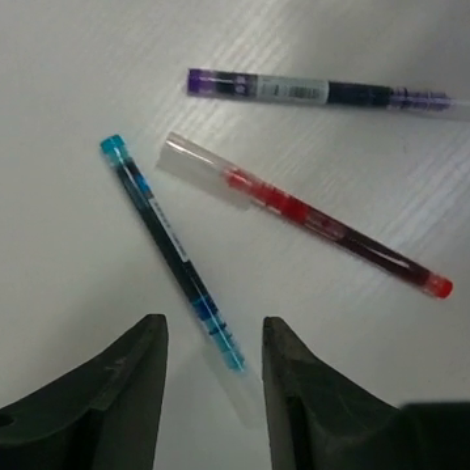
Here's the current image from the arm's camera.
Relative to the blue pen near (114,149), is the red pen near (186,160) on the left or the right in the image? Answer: right
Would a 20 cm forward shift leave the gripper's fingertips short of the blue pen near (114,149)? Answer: No
